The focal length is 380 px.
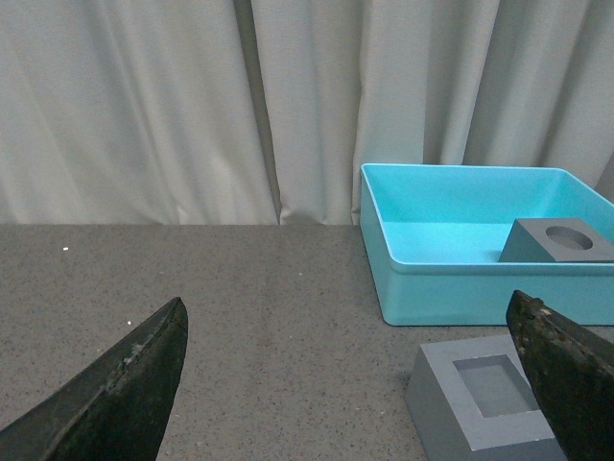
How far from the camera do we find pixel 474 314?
437 millimetres

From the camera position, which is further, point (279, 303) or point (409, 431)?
point (279, 303)

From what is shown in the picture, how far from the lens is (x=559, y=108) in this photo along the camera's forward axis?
59.6cm

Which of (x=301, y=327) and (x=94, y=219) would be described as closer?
(x=301, y=327)

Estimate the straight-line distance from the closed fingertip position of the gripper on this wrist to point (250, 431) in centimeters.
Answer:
29.5

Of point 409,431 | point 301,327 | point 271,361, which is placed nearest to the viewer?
point 409,431

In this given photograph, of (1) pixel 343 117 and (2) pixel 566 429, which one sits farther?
(1) pixel 343 117

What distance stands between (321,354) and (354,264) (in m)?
0.169

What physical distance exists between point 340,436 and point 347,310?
6.20 inches

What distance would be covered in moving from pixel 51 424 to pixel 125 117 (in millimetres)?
553

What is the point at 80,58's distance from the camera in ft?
1.558

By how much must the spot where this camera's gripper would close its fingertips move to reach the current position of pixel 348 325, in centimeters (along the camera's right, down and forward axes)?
(4.0, 8.6, 34.9)

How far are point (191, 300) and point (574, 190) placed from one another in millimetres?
577

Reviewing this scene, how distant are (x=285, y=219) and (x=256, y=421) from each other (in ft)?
1.082

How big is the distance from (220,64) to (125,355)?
476 millimetres

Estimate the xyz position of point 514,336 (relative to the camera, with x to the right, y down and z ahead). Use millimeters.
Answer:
(53, 25, 96)

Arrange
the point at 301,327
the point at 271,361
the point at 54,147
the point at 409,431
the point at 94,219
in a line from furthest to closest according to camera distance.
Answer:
the point at 94,219, the point at 54,147, the point at 301,327, the point at 271,361, the point at 409,431

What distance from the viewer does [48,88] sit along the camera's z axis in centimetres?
48.9

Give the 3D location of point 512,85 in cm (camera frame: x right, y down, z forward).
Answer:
(29.3, -21.3, 53.9)

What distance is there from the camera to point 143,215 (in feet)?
1.994

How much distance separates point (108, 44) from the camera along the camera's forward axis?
478 millimetres

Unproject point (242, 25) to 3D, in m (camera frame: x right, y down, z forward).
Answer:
(-0.079, -0.259, 0.467)

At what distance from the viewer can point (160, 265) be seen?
536mm

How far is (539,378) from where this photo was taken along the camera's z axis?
0.087 metres

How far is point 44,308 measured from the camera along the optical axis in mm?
461

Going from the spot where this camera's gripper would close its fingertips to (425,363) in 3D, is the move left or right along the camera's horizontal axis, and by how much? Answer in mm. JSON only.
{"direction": "right", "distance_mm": 89}

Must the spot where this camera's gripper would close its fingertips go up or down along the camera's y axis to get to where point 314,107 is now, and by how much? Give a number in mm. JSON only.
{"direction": "up", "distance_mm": 193}
